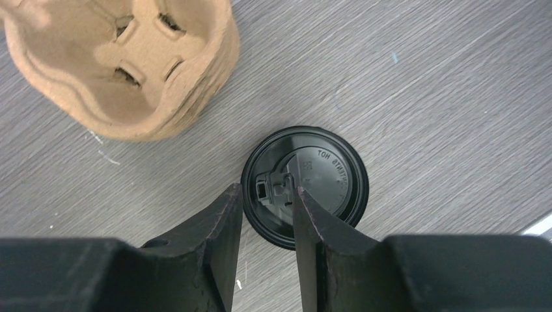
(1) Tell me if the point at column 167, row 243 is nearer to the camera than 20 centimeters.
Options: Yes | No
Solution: Yes
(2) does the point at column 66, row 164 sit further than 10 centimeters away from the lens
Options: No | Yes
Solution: Yes
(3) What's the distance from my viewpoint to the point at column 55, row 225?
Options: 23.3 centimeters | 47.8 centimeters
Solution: 23.3 centimeters
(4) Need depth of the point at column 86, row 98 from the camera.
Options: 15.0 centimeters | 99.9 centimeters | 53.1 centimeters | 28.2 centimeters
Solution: 15.0 centimeters
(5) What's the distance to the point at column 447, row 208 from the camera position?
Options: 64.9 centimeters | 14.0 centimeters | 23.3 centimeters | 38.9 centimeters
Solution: 23.3 centimeters
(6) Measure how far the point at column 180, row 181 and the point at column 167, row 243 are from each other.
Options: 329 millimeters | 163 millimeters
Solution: 163 millimeters
